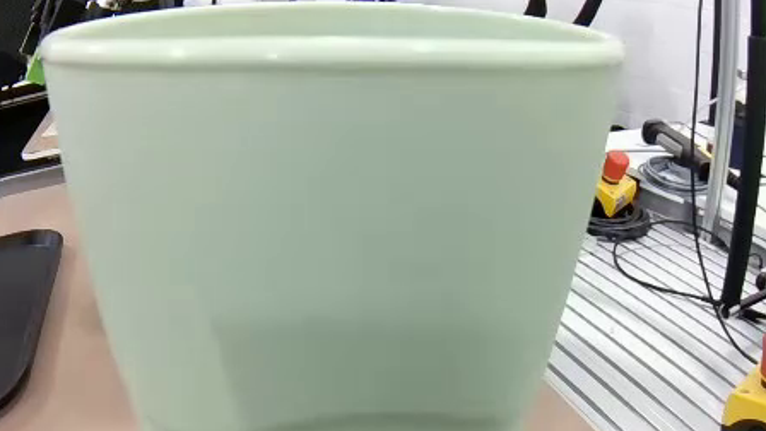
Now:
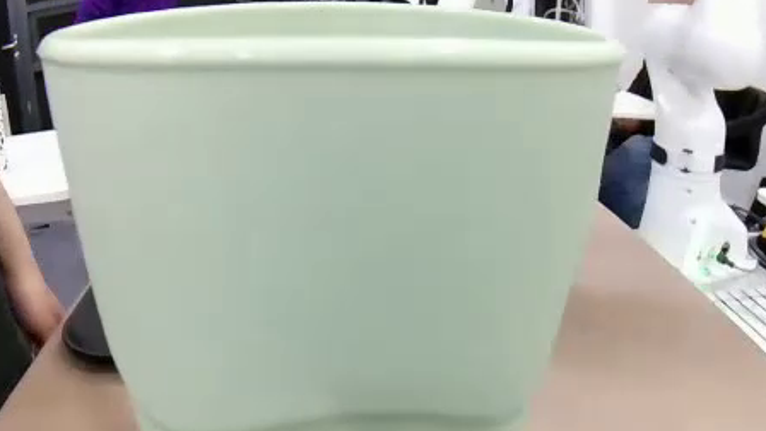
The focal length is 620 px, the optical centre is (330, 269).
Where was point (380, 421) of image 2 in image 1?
moved
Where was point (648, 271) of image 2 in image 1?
hidden
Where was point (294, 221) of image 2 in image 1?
moved
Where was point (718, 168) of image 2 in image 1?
hidden
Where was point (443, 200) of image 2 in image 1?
moved
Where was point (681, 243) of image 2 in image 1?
hidden
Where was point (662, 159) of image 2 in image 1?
hidden
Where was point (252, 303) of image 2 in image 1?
moved
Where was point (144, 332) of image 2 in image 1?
on the gripper
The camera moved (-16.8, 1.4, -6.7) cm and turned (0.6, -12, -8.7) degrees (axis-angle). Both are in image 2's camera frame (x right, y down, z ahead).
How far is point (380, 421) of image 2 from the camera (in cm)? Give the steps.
Same point in image 1: it moved, so can't triangulate
Depth ~ 7.8 cm
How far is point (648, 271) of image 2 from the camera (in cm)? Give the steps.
Same point in image 1: hidden, so can't triangulate
Depth ~ 55.4 cm
